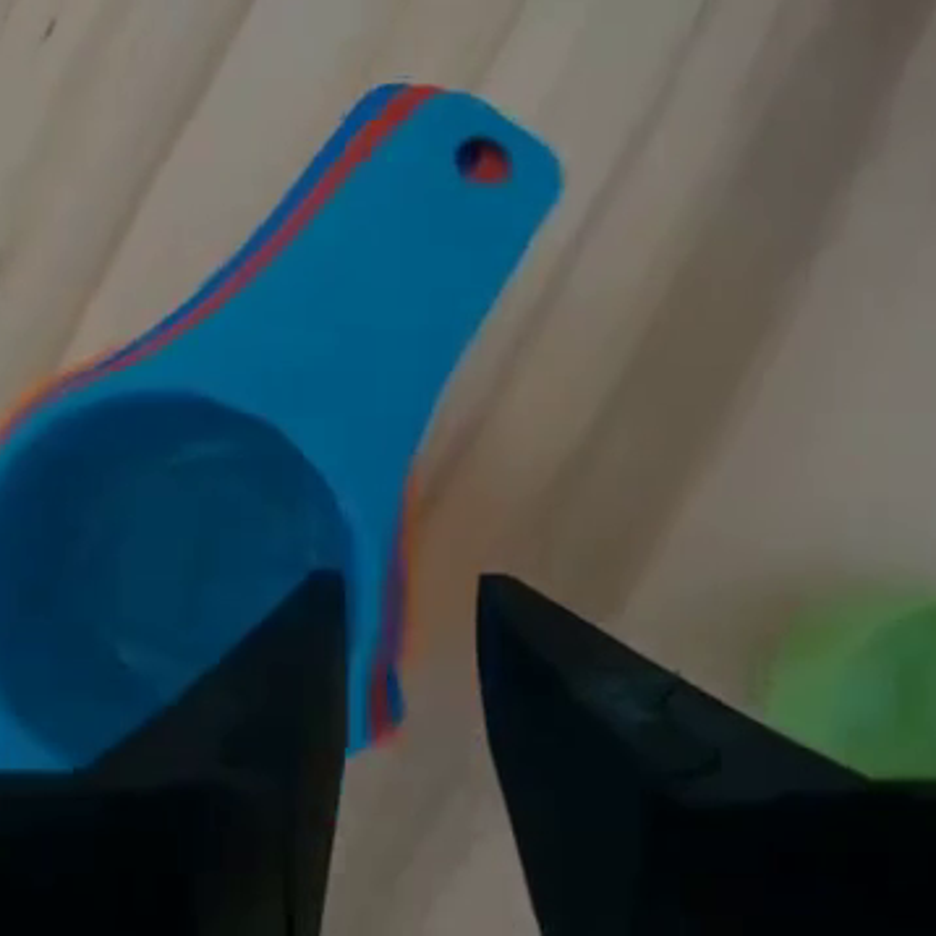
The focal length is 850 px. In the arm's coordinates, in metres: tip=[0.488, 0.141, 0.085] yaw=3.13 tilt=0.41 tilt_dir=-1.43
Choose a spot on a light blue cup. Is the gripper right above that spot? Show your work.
Light blue cup: at (150, 576)
Going straight down, the gripper lands at: (422, 579)
Error right in the picture ≈ -0.051 m
Error up in the picture ≈ 0.003 m
Picture right, in the arm's axes = (cos(yaw), sin(yaw)) = (cos(3.13), sin(3.13)) = (-1.000, 0.012)
Picture up, in the arm's axes = (-sin(yaw), cos(yaw)) = (-0.012, -1.000)
Move = error right × picture right + error up × picture up = -0.051 × (-1.000, 0.012) + 0.003 × (-0.012, -1.000) = (0.051, -0.004) m
New position = tip + move = (0.488, 0.141) + (0.051, -0.004) = (0.539, 0.137) m
Distance to move = √(0.051² + (-0.004)²) = 0.051 m
Lined up (within 0.02 m)? 0.051 ≥ 0.02, so no
